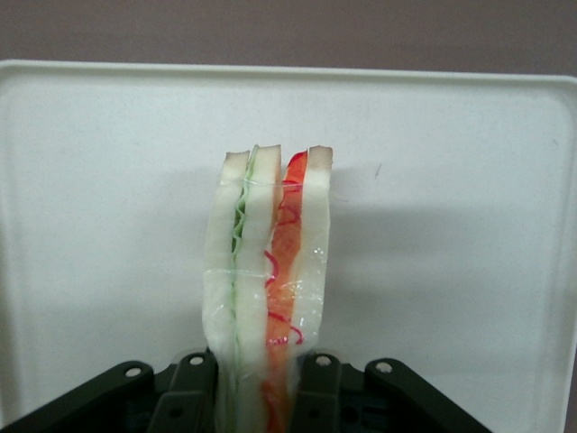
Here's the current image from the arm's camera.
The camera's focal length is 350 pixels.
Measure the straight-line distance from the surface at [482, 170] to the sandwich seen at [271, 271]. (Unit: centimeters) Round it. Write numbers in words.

seventeen centimetres

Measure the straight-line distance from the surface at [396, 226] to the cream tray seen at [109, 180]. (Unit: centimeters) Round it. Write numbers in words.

eighteen centimetres

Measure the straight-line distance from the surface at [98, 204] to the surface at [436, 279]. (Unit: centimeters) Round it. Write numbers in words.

twenty-two centimetres

